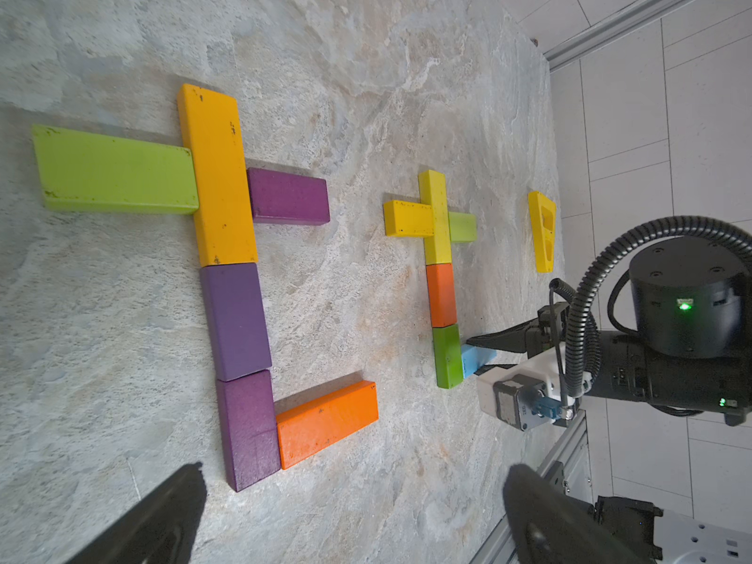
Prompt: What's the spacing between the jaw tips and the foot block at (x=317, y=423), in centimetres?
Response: 12.2 cm

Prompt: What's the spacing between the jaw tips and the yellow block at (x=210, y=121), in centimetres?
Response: 17.7 cm

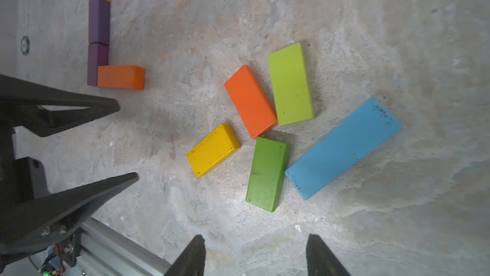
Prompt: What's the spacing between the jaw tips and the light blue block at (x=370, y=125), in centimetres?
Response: 10.9 cm

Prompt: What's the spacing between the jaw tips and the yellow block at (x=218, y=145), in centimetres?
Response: 11.4 cm

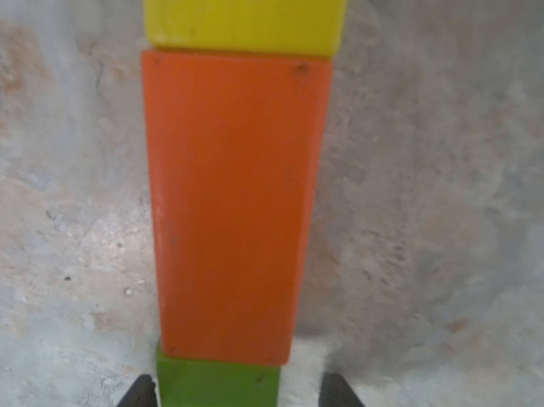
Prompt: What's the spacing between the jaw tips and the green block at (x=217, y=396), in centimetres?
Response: 1.4 cm

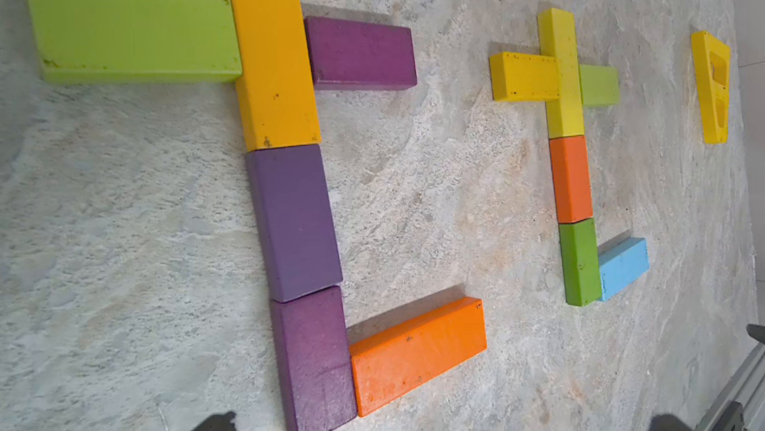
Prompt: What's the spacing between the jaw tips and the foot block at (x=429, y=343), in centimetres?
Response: 13.2 cm

